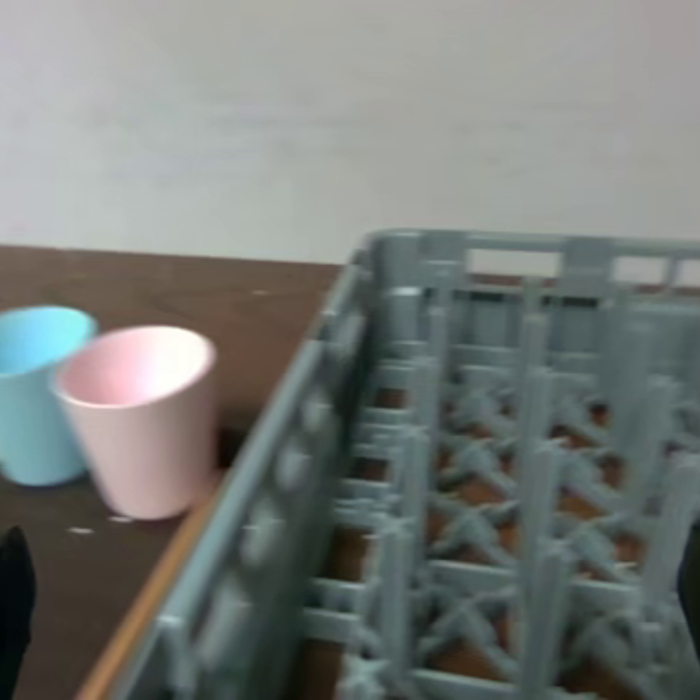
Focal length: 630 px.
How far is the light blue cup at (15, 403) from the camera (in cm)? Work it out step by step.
Real size ≈ 9.8 cm
Opposite edges: (15, 310), (15, 481)
Apparent size = 481 - 310 = 171 px
Depth = focal length × real size / apparent size = 630 × 9.8 / 171 = 36.1 cm
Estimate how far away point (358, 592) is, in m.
0.279
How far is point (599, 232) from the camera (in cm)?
57.1
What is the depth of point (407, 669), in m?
0.241
